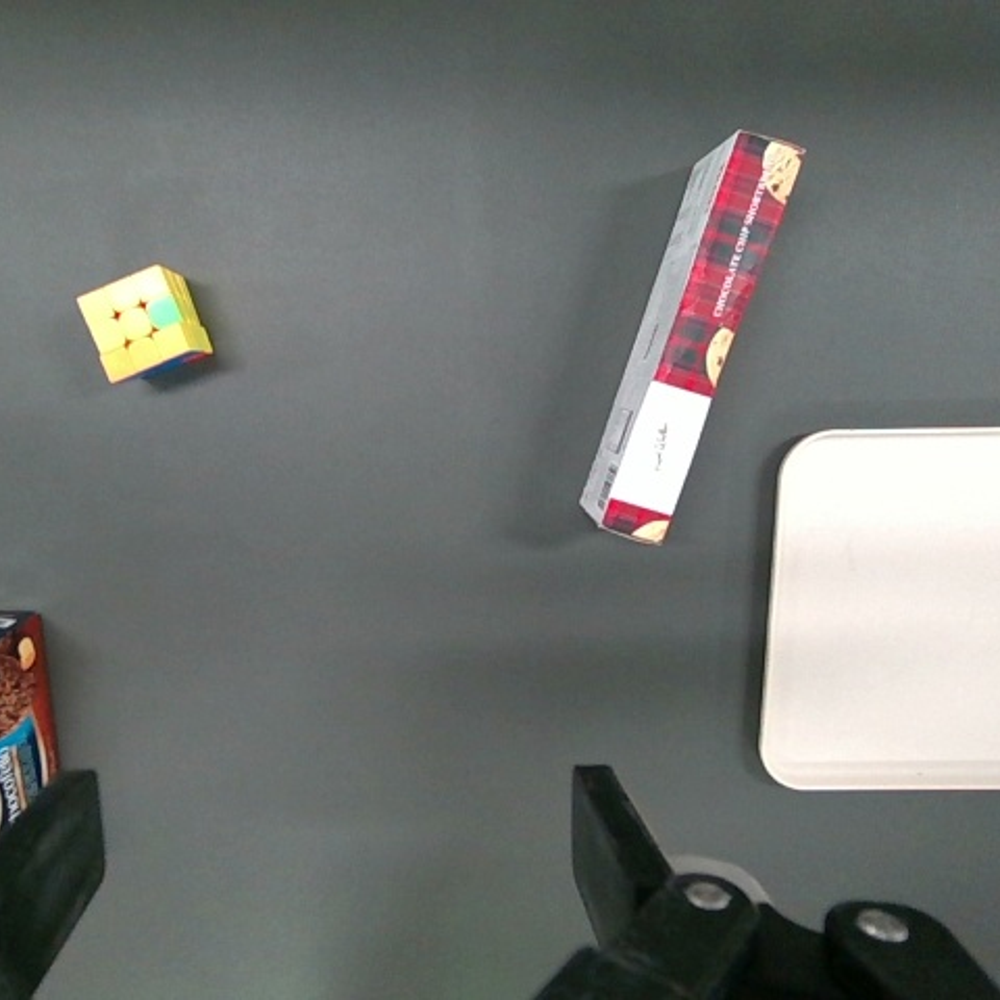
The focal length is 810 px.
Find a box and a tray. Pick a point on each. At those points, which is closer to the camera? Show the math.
Box: at (692, 332), depth ≈ 45.7 cm
Tray: at (915, 607), depth ≈ 56.6 cm
Depths: 45.7 < 56.6
Closer to the camera: box
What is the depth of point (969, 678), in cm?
57.3
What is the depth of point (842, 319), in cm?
53.7
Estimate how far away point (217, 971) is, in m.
0.643
